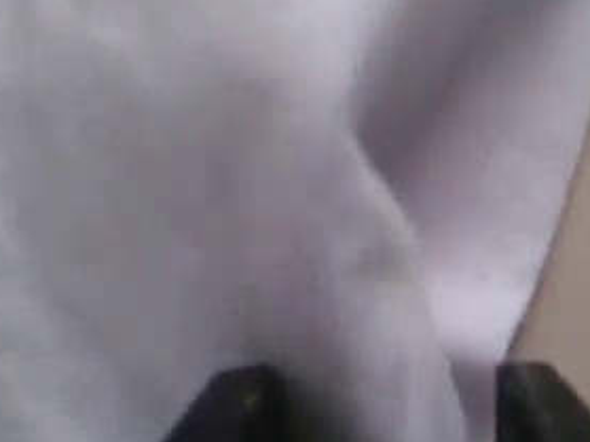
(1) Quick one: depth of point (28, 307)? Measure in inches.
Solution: 5.3
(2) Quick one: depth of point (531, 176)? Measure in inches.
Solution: 5.6
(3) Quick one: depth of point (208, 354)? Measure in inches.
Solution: 4.9
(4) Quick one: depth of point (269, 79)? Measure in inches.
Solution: 4.6
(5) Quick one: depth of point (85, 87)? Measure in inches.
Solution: 5.0
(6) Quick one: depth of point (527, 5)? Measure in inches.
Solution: 5.5
